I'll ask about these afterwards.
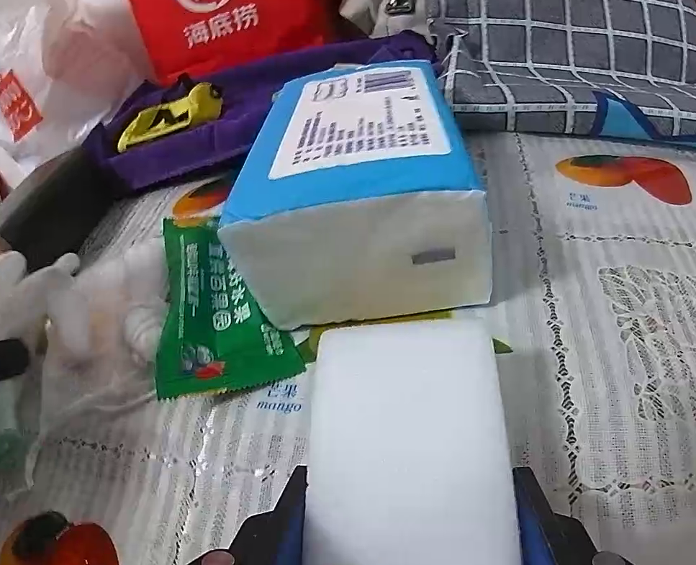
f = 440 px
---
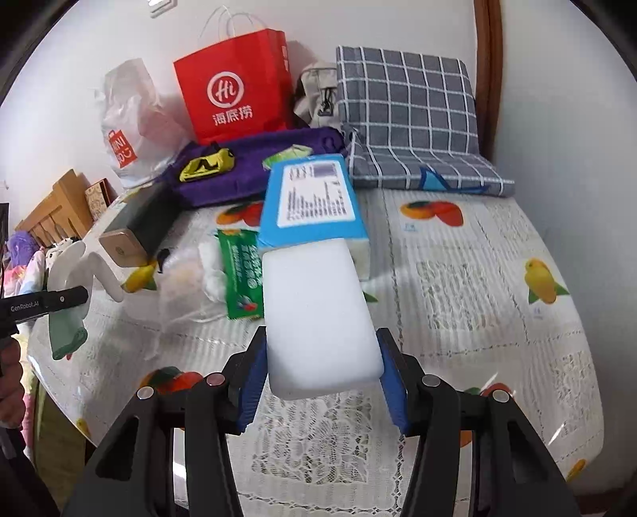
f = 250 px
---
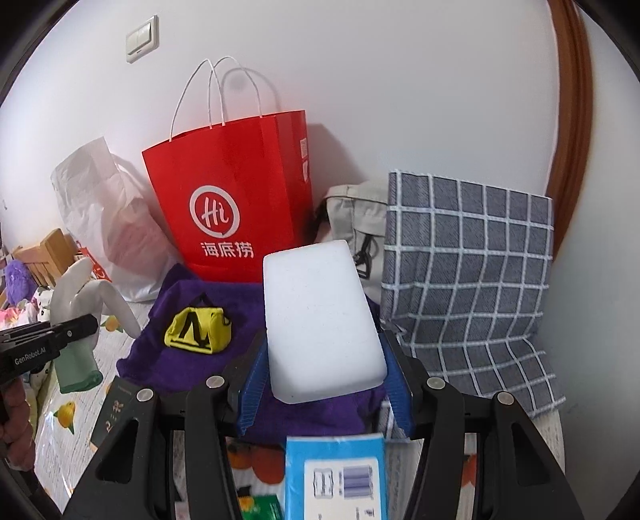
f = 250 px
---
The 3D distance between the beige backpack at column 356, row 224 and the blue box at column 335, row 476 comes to 29.2 cm.
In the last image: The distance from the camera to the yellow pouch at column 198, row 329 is 32.9 cm.
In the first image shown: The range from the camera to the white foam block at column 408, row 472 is 9.7 cm.
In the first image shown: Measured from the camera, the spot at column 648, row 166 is 22.0 cm away.
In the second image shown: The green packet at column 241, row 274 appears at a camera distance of 22.2 cm.
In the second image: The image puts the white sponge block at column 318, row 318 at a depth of 11.2 cm.
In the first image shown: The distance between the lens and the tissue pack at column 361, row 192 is 13.6 cm.
